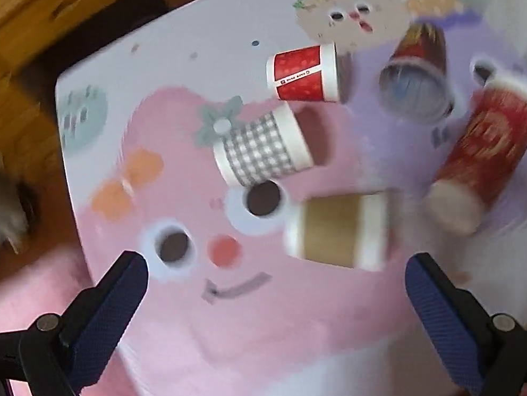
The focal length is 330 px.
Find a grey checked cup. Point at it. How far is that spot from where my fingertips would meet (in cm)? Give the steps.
Where the fingertips would meet: pixel (276, 241), depth ≈ 13.1 cm
Grey checked cup: pixel (262, 145), depth ≈ 30.9 cm
Ahead = object depth − fingertip depth = 30.9 − 13.1 = 17.8 cm
Right of the fingertips ≈ -1.3 cm
Down from the fingertips ≈ -4.5 cm
Total distance = √(ahead² + right² + down²) = √(17.8² + (-1.3)² + (-4.5)²) = 18.4 cm
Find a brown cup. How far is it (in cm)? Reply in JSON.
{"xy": [342, 230], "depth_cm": 26.6}
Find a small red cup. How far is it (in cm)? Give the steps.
Pixel: (305, 80)
Opposite edges: (266, 76), (339, 72)
Apparent size = √((339 − 266)² + (76 − 72)²) = 73 px
True size ≈ 8.1 cm
Distance = focal length × true size / apparent size = 330 × 8.1 / 73 = 36.6 cm
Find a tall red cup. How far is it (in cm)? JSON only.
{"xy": [488, 156], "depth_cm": 26.4}
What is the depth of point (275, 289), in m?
0.308
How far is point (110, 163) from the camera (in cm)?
39.3
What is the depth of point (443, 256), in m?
0.299
